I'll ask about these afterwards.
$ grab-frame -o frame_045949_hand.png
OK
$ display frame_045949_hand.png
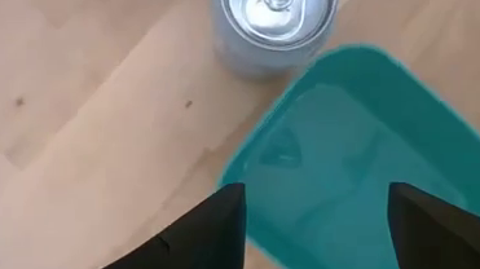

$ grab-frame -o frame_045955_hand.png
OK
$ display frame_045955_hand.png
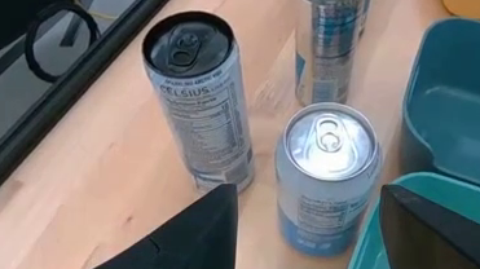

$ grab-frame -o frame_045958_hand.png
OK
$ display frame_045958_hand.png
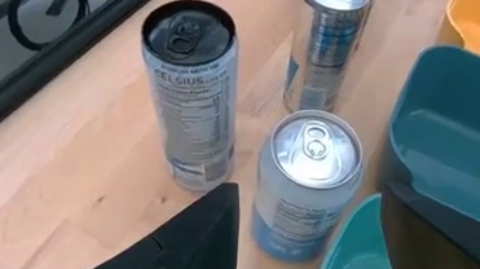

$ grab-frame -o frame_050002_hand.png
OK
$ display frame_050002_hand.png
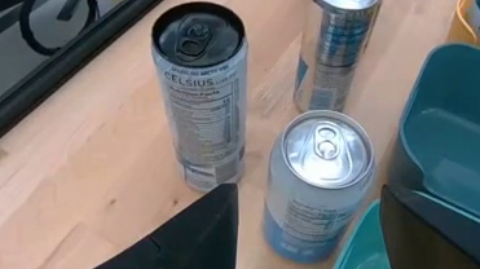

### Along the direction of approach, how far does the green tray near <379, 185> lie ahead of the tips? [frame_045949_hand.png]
about 20.1 centimeters

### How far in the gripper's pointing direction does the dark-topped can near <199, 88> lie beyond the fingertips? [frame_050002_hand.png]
about 14.1 centimeters

